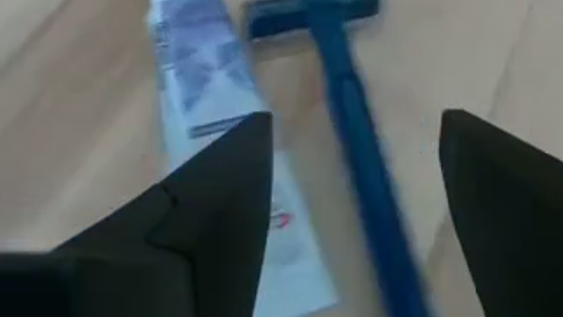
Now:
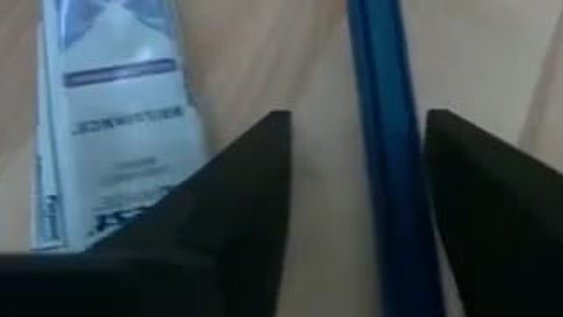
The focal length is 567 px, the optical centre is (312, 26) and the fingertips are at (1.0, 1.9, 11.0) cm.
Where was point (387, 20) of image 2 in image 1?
[360, 112]
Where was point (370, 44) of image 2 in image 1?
[348, 129]
